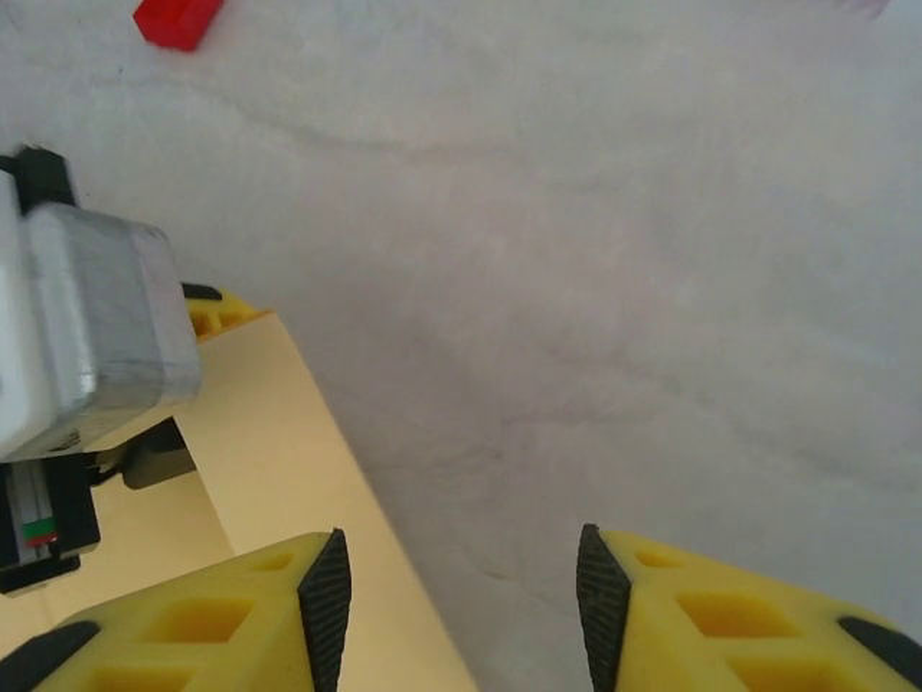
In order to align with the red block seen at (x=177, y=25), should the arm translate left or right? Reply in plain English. To bring the tool in line with the red block seen at (x=177, y=25), nudge it left.
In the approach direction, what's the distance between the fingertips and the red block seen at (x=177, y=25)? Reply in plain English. For the fingertips to be even with the red block seen at (x=177, y=25), the arm must advance 33.7 cm.
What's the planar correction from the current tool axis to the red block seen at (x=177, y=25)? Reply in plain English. To line the gripper up with the red block seen at (x=177, y=25) in its own frame, it should move 17.7 cm left and 9.9 cm up.
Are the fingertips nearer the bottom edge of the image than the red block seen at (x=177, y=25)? Yes.
